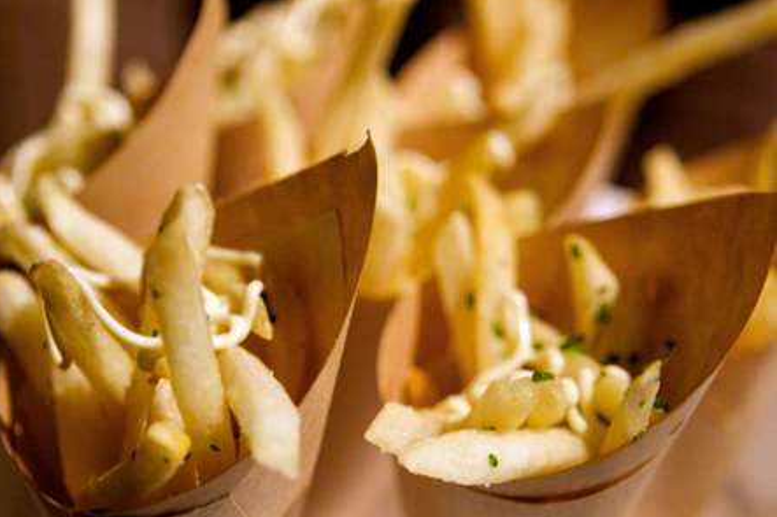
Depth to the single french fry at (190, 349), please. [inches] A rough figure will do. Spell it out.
ten inches
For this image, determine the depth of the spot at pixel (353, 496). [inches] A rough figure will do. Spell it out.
fifteen inches
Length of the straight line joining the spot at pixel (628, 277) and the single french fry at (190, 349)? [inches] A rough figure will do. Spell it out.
five inches
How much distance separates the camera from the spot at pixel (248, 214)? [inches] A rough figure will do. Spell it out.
thirteen inches
